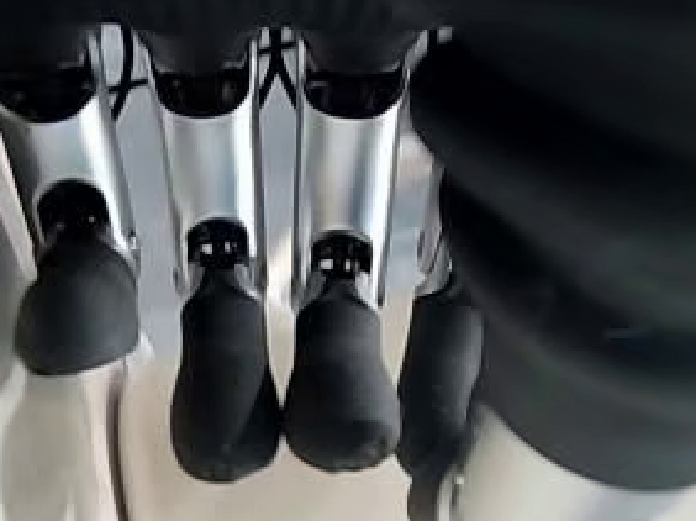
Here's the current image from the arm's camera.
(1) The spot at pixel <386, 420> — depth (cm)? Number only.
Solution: 11.9
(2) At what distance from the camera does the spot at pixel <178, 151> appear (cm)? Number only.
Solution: 13.3
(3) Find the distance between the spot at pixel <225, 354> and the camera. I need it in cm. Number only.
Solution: 12.8
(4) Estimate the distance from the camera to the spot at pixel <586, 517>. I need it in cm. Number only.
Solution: 9.0
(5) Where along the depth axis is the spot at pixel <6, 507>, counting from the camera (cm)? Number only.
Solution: 10.9
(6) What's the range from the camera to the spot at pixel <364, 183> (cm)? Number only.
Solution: 13.5
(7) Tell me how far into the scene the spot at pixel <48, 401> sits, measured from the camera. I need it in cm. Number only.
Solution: 13.9
